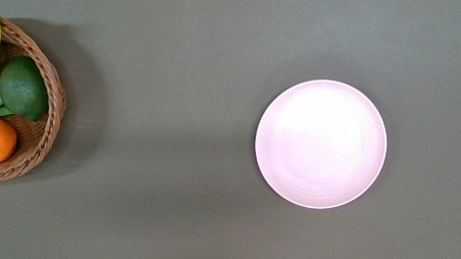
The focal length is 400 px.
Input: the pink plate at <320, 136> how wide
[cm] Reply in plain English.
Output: Edge to edge, the pink plate at <320, 136> spans 19.6 centimeters.
